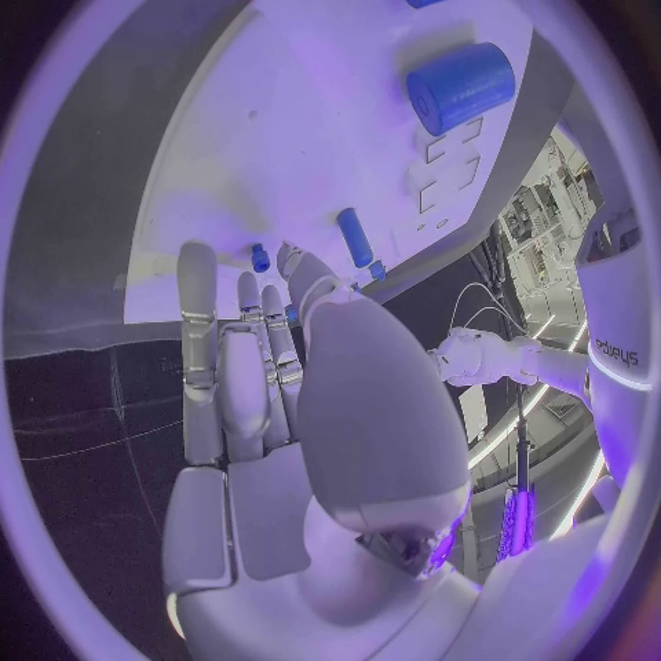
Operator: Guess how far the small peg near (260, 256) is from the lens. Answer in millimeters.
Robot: Looking through the camera, the small peg near (260, 256) is about 127 mm away.
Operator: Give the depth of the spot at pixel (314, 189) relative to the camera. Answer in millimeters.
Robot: The camera sees the spot at pixel (314, 189) at a depth of 117 mm.
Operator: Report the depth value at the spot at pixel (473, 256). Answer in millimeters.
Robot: The spot at pixel (473, 256) appears at a camera distance of 601 mm.
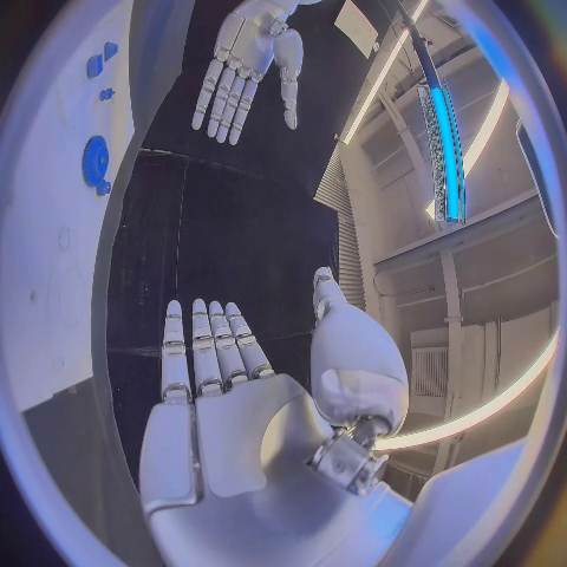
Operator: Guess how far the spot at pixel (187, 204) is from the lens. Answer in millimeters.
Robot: Looking through the camera, the spot at pixel (187, 204) is about 703 mm away.
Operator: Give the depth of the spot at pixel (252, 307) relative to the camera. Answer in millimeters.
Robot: The camera sees the spot at pixel (252, 307) at a depth of 841 mm.
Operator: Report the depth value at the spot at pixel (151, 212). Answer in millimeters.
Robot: The spot at pixel (151, 212) appears at a camera distance of 594 mm.
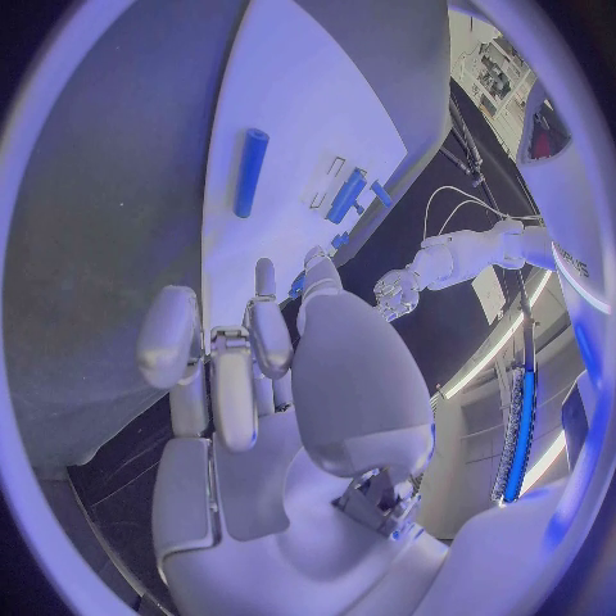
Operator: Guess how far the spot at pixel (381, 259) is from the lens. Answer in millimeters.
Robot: Looking through the camera, the spot at pixel (381, 259) is about 891 mm away.
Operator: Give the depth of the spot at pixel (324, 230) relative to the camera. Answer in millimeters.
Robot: The camera sees the spot at pixel (324, 230) at a depth of 287 mm.
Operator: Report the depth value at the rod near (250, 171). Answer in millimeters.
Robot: The rod near (250, 171) appears at a camera distance of 91 mm.
